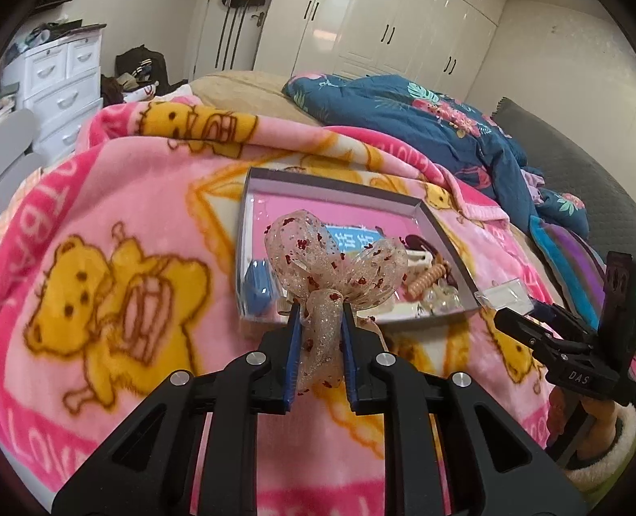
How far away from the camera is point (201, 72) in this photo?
7.340 feet

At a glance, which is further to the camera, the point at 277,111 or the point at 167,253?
the point at 277,111

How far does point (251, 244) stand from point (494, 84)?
3.109 meters

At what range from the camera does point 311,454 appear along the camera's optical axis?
14.9cm

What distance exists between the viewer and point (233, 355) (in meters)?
0.191

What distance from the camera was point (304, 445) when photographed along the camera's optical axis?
0.153 m

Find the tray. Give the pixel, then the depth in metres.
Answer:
[344,193], 0.379 metres

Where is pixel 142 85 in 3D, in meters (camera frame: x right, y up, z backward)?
(-1.129, 1.095, -0.996)

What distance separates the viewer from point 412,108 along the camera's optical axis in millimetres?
558

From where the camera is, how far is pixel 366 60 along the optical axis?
1901mm

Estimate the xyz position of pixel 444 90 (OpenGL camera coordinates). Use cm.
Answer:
(143.4, 189.6, -208.7)

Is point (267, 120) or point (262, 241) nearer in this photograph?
point (262, 241)

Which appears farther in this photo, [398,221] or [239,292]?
[398,221]

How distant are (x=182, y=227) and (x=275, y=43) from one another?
253.6 centimetres

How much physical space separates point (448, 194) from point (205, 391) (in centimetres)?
62.4

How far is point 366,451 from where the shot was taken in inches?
6.23

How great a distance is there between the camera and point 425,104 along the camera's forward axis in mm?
556

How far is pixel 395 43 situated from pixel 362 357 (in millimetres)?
2855
